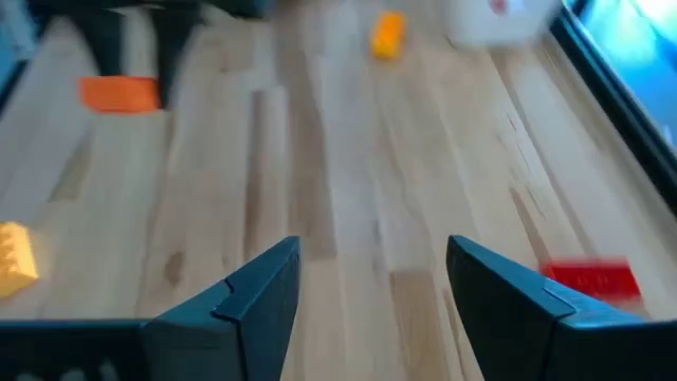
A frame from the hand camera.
* **the yellow-orange block at pixel (17, 260) from fingertips, gripper axes (inches):** 12.2 left, then 4.4 down, then 6.7 forward
* **gripper advance to level with the red block at pixel (600, 278) (inches):** 5.5
* **gripper line to the red block at pixel (600, 278), vertical (wrist cam) (inches):** 4.3 down
